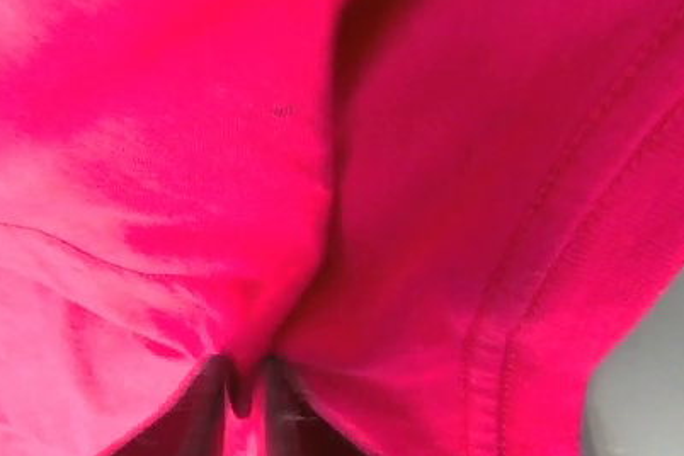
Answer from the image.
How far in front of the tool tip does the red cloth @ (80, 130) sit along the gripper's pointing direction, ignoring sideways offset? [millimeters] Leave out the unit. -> 28
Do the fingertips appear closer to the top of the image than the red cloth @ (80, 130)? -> no
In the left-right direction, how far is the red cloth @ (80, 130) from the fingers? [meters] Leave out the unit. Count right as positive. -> -0.032
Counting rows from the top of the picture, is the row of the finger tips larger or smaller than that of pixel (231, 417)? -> smaller
